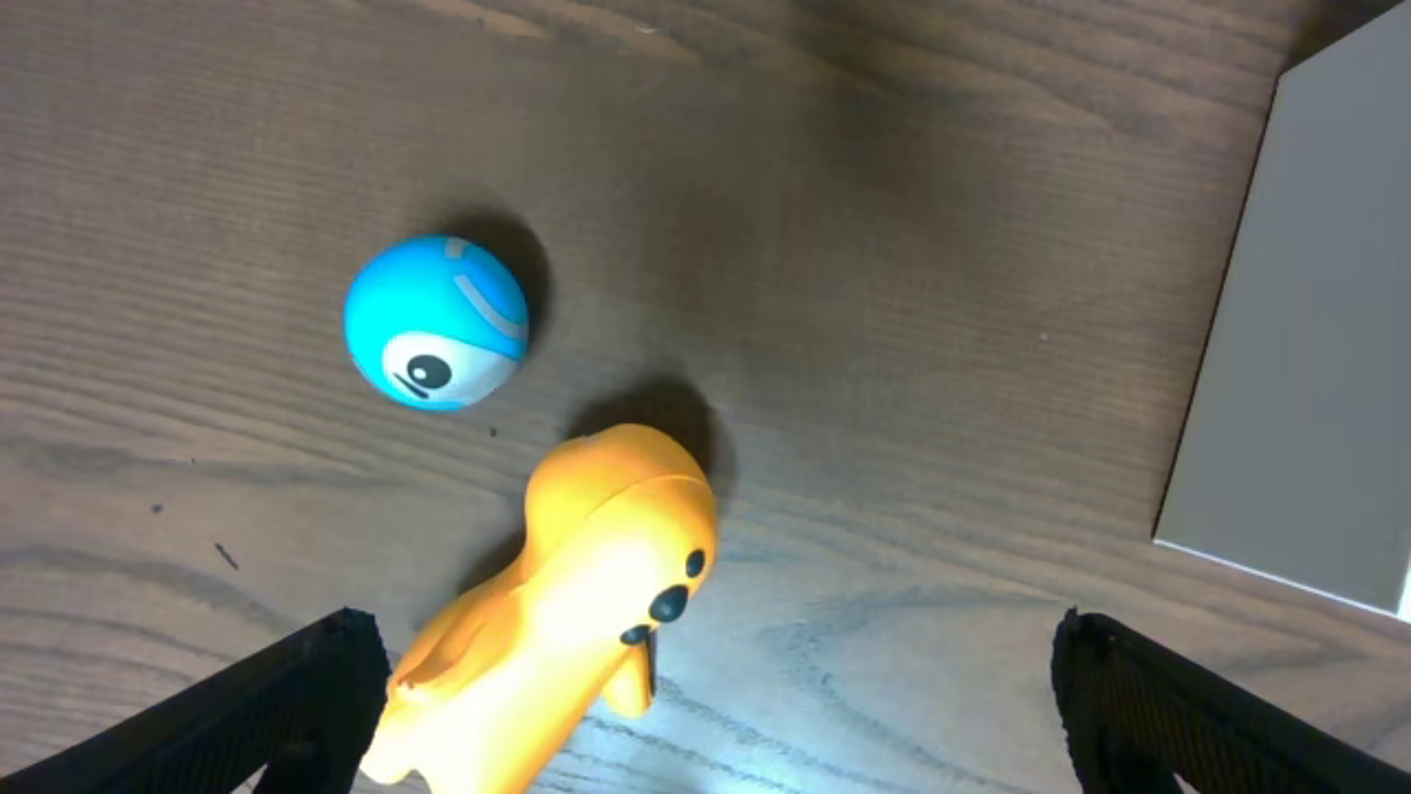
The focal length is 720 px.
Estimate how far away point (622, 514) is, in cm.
21.0
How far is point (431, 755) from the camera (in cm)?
20.7
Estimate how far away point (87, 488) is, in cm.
27.9
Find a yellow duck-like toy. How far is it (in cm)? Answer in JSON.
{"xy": [536, 647], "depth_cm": 21.0}
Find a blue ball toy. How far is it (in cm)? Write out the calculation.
Location: (433, 309)
Endpoints: (374, 260), (498, 385)
Size in the image = sqrt((498 - 374)^2 + (385 - 260)^2) = 176 px
Real size: about 5.5 cm
Depth = focal length * real size / size in the image = 720 * 5.5 / 176 = 22.5 cm
